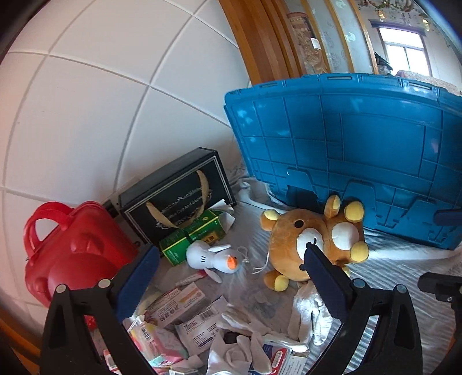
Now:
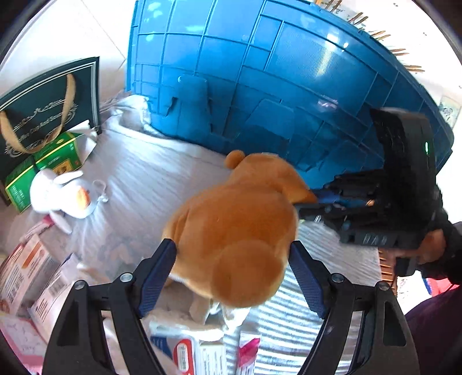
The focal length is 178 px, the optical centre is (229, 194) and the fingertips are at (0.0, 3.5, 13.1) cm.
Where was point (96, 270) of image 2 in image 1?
[238, 306]
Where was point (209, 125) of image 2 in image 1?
[318, 202]
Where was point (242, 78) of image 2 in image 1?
[330, 167]
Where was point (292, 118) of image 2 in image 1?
[373, 192]
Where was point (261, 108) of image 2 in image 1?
[350, 188]
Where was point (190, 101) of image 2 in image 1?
[301, 187]
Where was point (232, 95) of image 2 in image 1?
[327, 180]
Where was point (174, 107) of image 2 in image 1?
[291, 190]
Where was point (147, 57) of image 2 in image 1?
[258, 154]
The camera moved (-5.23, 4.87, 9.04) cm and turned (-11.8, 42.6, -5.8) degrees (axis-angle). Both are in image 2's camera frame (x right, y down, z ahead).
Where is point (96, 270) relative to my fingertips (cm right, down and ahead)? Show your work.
In image 1: (238, 306)
Lens distortion: too large to triangulate
Depth ≈ 14.0 cm
Right of the camera ≈ -14.6 cm
Down from the camera ≈ 8.3 cm
Offset = (right, down, depth) − fingertips = (-14.6, 8.3, 14.0) − (0.0, 3.5, 13.1) = (-14.6, 4.8, 0.9) cm
If I closed now, would that point be between the fingertips? no
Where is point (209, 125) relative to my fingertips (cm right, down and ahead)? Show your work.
In image 1: (318, 202)
Lens distortion: too large to triangulate
Depth ≈ 23.6 cm
Right of the camera ≈ -2.8 cm
Down from the camera ≈ -9.8 cm
Offset = (right, down, depth) − fingertips = (-2.8, -9.8, 23.6) − (0.0, 3.5, 13.1) = (-2.8, -13.3, 10.5) cm
If I closed now, would that point be between the fingertips? no
